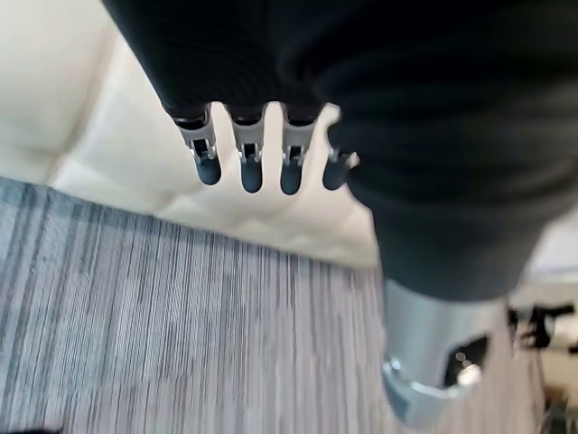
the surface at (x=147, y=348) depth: 62.6 cm
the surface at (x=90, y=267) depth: 56.8 cm
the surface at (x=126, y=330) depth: 60.0 cm
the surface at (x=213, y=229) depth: 71.2 cm
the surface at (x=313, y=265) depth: 109.3 cm
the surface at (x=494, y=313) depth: 7.8 cm
